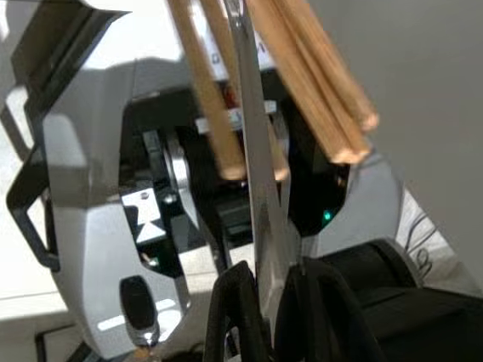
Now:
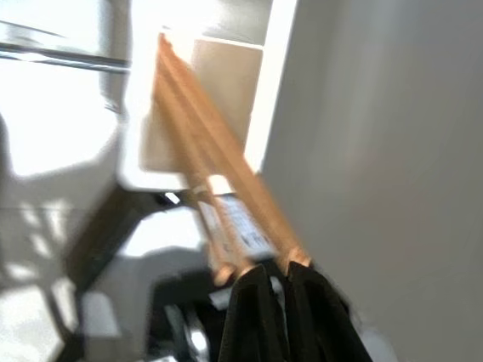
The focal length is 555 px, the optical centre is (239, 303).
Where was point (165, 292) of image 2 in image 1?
[141, 114]
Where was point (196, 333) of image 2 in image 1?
[177, 161]
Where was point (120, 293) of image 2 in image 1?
[86, 116]
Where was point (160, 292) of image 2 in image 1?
[135, 115]
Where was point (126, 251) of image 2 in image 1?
[92, 64]
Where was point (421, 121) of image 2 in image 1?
out of view
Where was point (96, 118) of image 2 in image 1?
out of view
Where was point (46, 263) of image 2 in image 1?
out of view
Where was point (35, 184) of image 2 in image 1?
out of view
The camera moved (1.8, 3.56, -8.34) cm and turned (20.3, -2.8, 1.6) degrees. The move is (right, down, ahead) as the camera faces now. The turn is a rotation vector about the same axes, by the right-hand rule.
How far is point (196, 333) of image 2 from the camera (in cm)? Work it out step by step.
Same point in image 1: (177, 161)
Lens distortion: small
With the camera's turn undone = (177, 161) rotated by (-20.3, 2.8, -1.6) degrees = (205, 362)
Disparity in y = 362 − 333 = 29 px
Pixels from centre = 362 − 303 = 59 px
Depth = (focal length × move down − pixels from centre × move ahead) / disparity = (555 × 3.56 − 59 × (-8.34)) / 29 = (1975.8 − (-492.06)) / 29 = 2467.86 / 29 = 85.1 cm
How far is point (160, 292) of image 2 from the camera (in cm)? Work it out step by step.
Same point in image 1: (135, 115)
Lens distortion: small
With the camera's turn undone = (135, 115) rotated by (-20.3, 2.8, -1.6) degrees = (165, 321)
Disparity in y = 321 − 292 = 29 px
Pixels from centre = 321 − 303 = 18 px
Depth = (focal length × move down − pixels from centre × move ahead) / disparity = (555 × 3.56 − 18 × (-8.34)) / 29 = (1975.8 − (-150.12)) / 29 = 2125.92 / 29 = 73.3 cm
